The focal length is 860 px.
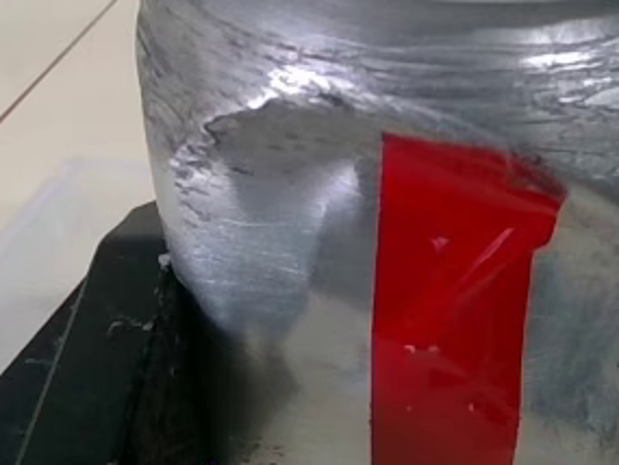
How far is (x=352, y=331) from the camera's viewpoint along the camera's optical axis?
0.064 metres

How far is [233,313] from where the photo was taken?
0.069 metres

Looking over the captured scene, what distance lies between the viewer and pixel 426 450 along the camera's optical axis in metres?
0.069

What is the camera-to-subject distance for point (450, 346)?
0.062m

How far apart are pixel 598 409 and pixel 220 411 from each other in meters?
0.033

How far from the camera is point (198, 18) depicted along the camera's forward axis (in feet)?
0.194

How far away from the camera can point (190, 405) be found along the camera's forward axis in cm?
7.8

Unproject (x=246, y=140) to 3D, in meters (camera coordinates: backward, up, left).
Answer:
(-0.060, 0.007, 0.004)

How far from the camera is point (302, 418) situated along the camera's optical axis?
0.233ft

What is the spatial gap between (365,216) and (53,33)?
38.7cm

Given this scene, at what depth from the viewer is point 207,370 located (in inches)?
3.04

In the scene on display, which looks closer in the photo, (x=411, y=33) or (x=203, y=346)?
(x=411, y=33)

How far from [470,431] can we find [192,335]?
0.025 metres

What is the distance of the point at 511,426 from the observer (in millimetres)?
66

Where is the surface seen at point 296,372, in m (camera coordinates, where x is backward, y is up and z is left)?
(-0.069, -0.011, 0.001)

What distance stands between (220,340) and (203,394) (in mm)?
10

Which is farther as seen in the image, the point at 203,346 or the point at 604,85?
the point at 203,346

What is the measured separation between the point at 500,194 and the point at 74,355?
0.035 m

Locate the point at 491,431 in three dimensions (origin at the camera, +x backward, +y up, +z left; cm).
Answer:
(-6.7, -1.5, -1.4)
